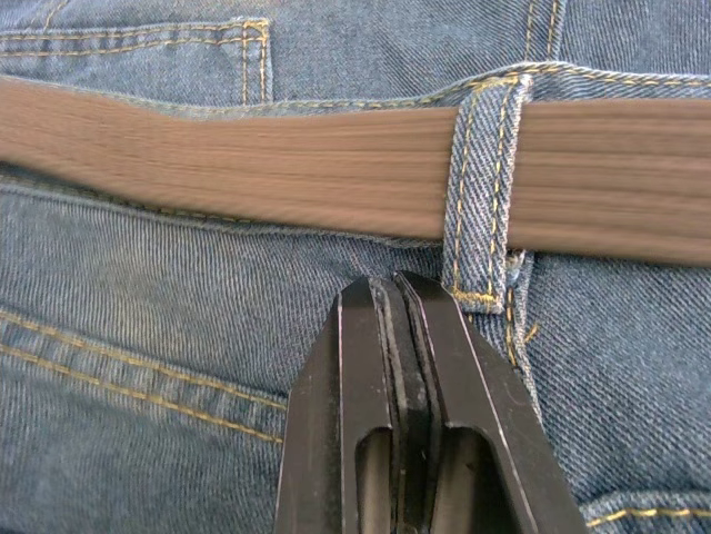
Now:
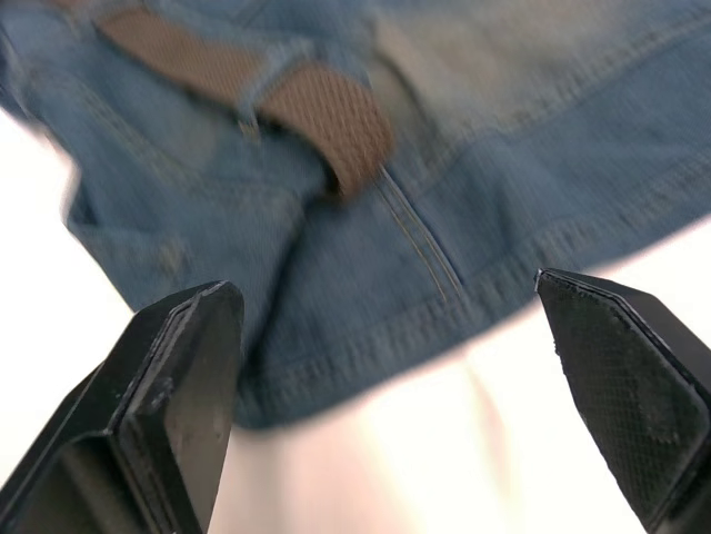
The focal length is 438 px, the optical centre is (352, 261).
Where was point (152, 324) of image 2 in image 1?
on the gripper
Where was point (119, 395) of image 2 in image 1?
on the gripper
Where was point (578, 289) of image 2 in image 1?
on the gripper
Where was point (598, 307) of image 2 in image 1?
on the gripper
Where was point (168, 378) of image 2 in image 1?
on the gripper
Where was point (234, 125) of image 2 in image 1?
out of view
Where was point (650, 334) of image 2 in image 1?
on the gripper
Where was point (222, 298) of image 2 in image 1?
on the gripper
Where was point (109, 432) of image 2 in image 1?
on the gripper
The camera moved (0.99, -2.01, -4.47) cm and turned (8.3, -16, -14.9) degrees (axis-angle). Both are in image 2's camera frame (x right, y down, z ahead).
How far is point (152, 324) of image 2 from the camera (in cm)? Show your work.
In image 1: it moves with the camera, so can't triangulate
Depth ≈ 7.0 cm
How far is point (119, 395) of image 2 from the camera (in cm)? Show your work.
In image 1: it moves with the camera, so can't triangulate
Depth ≈ 5.7 cm
